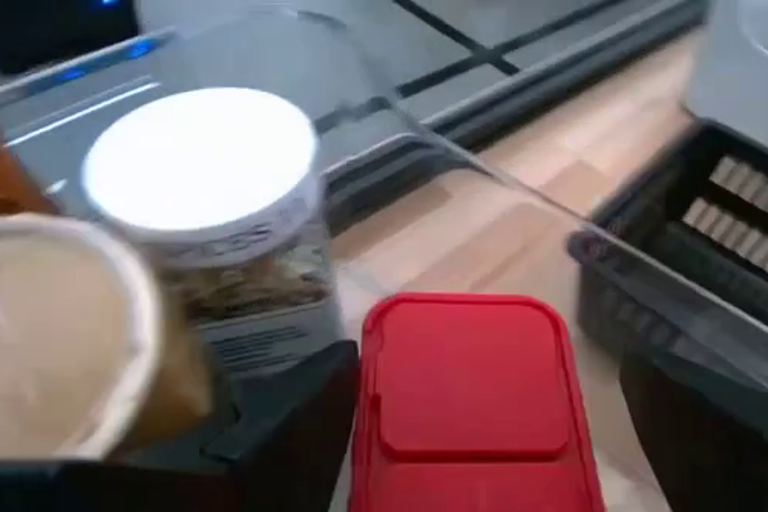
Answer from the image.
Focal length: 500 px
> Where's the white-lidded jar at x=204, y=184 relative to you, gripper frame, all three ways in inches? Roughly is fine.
left 2 in / up 2 in / back 0 in
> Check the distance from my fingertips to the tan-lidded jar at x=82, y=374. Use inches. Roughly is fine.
about 3 in
